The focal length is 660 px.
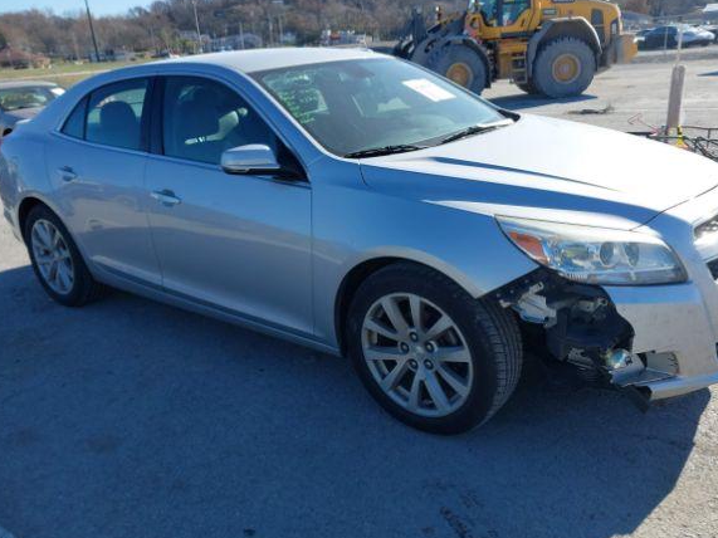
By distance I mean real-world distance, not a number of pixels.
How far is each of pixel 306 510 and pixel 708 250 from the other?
74.8 inches

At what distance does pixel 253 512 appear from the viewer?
265 centimetres

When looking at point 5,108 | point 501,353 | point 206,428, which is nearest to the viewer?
point 501,353

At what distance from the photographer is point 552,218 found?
2.58m

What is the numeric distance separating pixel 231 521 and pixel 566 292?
5.24 ft

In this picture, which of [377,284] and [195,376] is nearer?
[377,284]

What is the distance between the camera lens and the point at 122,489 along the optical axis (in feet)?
9.35

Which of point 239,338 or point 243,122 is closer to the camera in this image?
point 243,122

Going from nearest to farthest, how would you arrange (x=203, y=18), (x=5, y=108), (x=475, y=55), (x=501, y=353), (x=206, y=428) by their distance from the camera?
(x=501, y=353), (x=206, y=428), (x=5, y=108), (x=475, y=55), (x=203, y=18)

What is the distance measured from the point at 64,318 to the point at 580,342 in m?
3.69

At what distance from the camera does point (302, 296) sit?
3.28 metres

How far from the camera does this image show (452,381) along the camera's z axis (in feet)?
9.51

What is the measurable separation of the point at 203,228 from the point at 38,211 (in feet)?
6.41

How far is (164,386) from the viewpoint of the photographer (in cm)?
369

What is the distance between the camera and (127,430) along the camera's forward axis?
329 centimetres

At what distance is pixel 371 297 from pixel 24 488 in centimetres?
174

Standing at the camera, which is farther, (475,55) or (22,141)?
(475,55)

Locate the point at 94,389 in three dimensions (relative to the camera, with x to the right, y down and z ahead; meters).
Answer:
(-1.48, 0.68, 3.72)

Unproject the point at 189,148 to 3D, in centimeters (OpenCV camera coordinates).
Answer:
(-96, -68, 373)

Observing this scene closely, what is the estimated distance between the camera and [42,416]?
348 cm

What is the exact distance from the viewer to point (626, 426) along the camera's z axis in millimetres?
3007

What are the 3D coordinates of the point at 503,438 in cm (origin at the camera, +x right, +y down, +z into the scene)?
(66, 77, 299)

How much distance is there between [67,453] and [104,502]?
0.49 meters
